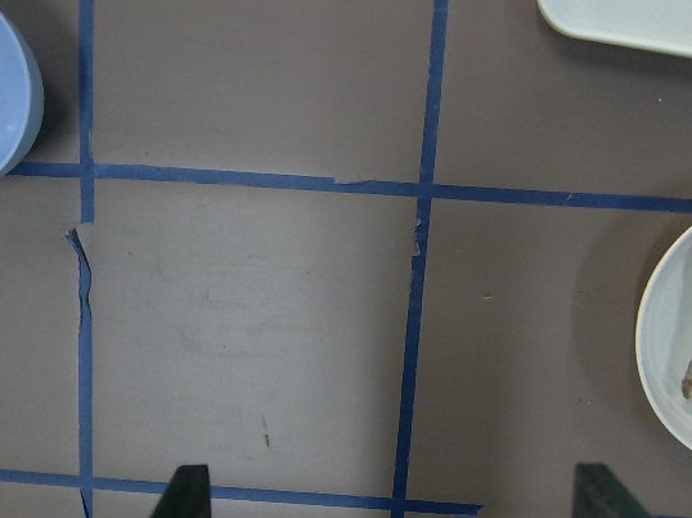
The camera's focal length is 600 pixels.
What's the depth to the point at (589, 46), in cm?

Approx. 40.6 cm.

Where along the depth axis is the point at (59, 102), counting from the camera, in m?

Approx. 0.416 m.

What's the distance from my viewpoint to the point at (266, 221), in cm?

Approx. 42.6 cm.

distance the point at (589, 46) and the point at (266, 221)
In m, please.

Approx. 0.251 m.

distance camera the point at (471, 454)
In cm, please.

Approx. 44.7 cm.

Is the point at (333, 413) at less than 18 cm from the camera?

No.

